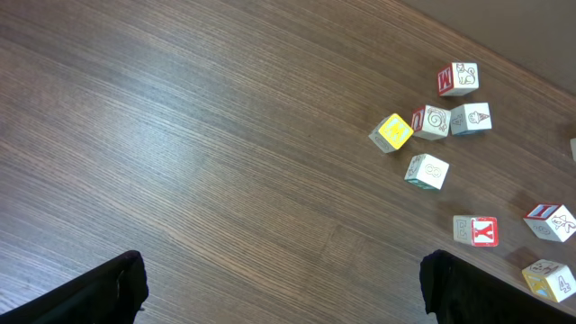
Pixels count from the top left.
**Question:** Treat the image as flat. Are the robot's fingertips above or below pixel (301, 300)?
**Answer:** above

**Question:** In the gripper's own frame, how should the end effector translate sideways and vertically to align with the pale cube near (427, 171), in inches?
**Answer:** right 5.9; down 2.9

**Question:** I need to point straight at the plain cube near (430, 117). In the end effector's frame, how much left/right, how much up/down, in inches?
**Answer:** right 6.1; down 0.9

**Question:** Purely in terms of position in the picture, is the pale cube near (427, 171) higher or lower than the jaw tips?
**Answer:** higher

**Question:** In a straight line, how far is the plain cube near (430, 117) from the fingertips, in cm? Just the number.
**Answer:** 28.6

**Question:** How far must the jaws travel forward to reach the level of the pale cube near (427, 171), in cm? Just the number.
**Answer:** 20.6

